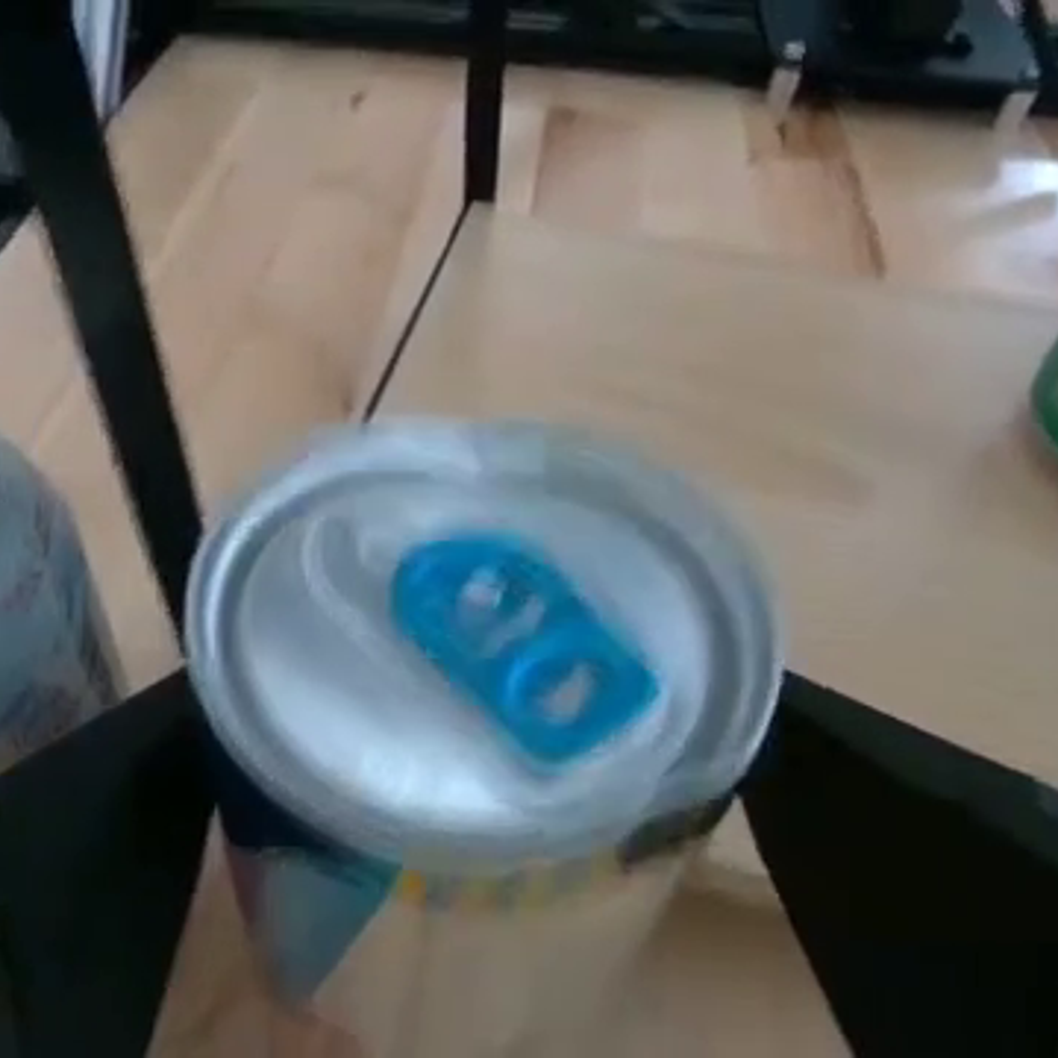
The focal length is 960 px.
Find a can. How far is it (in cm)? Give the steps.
Location: (483, 630)
Endpoints: (216, 739), (759, 739)
Apparent size = 759 − 216 = 543 px
True size ≈ 4.6 cm
Distance = focal length × true size ÷ apparent size = 960 × 4.6 ÷ 543 = 8.1 cm
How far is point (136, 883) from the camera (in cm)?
8.1
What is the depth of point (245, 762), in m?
0.08
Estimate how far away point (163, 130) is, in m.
0.42
